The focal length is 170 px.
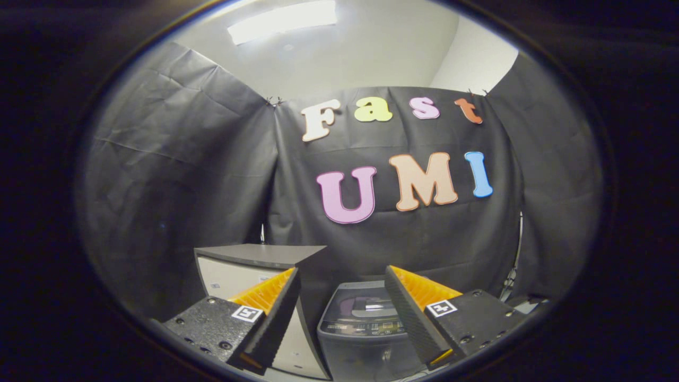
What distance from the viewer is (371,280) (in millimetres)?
718

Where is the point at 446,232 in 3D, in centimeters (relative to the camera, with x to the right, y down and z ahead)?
(47.7, 18.1, 69.3)

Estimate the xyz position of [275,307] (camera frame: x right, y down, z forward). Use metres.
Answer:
(-0.041, 0.075, 0.077)

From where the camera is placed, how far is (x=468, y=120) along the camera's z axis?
30.70 inches

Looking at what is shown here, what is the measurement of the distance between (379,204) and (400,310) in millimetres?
701

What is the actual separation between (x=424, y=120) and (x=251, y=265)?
1.08 meters

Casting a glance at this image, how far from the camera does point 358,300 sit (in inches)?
18.40

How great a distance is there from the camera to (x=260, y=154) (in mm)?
848

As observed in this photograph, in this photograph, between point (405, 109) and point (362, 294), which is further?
point (405, 109)

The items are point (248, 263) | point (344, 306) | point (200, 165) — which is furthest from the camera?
point (200, 165)

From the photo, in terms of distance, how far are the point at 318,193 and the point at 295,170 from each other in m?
0.20

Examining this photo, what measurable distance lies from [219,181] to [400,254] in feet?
2.90

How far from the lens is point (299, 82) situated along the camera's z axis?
1.14 metres

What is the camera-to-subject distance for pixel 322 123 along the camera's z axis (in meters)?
0.93

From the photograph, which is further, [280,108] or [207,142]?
[280,108]

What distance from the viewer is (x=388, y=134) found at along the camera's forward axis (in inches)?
33.24

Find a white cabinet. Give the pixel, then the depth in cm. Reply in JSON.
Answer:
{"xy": [238, 273], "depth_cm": 32.5}

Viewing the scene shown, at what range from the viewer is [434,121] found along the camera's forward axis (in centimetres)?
81.6

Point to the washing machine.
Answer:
[363, 331]
